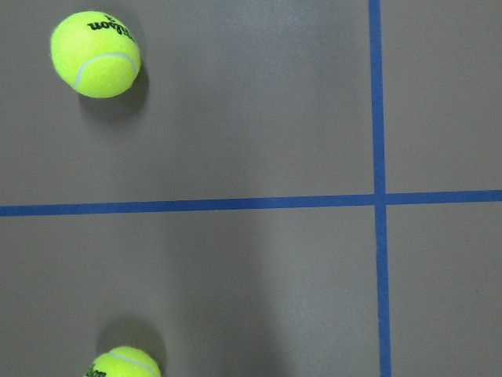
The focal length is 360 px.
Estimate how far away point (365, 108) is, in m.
0.316
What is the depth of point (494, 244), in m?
0.312
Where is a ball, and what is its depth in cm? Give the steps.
Pixel: (95, 51)
Endpoints: (58, 73), (132, 36)
Apparent size = sqrt((132 - 58)^2 + (73 - 36)^2) = 83 px
Physical size ≈ 6.4 cm
Distance from the camera = focal length * physical size / apparent size = 360 * 6.4 / 83 = 27.8 cm
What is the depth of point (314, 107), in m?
0.319
